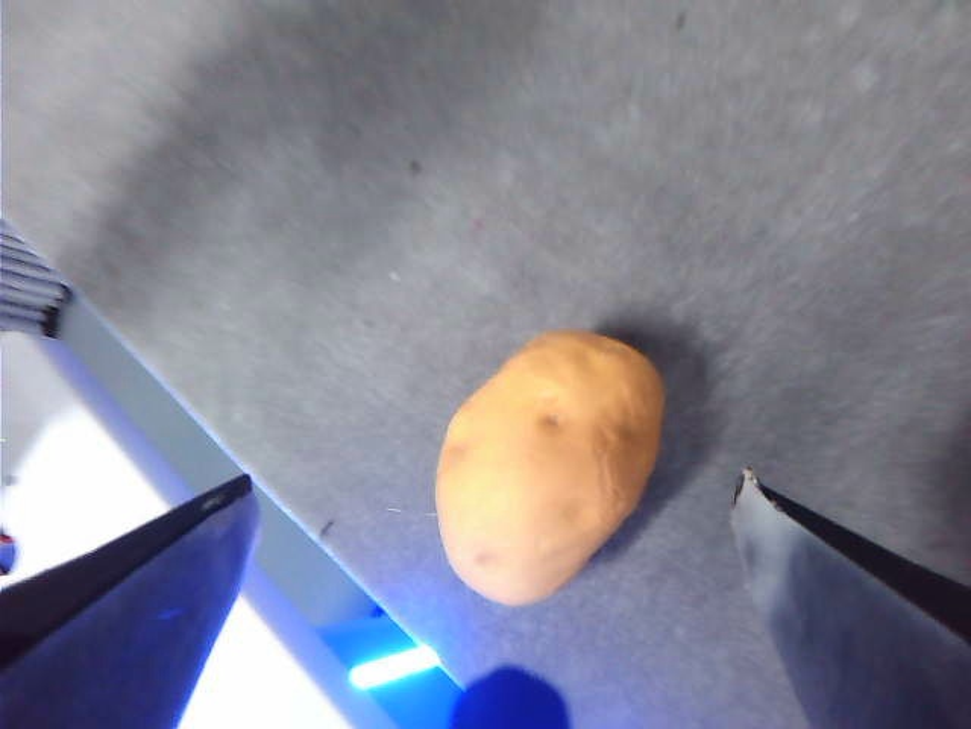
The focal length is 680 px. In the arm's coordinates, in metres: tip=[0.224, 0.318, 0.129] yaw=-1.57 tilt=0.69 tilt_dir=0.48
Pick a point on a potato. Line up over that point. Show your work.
Potato: pixel (549, 463)
Spot straight below the gripper: (578, 503)
Offset right in the picture ≈ -0.007 m
Offset up in the picture ≈ 0.011 m
Picture right, in the arm's axes = (cos(yaw), sin(yaw)) = (cos(-1.57), sin(-1.57)) = (0.001, -1.000)
Picture up, in the arm's axes = (-sin(yaw), cos(yaw)) = (1.000, 0.001)
Move = offset right × picture right + offset up × picture up = -0.007 × (0.001, -1.000) + 0.011 × (1.000, 0.001) = (0.011, 0.007) m
Target = tip + move = (0.224, 0.318) + (0.011, 0.007) = (0.235, 0.325) m
Length of the move = √(0.011² + 0.007²) = 0.013 m
Already lined up (within 0.02 m)? 0.013 < 0.02, so yes
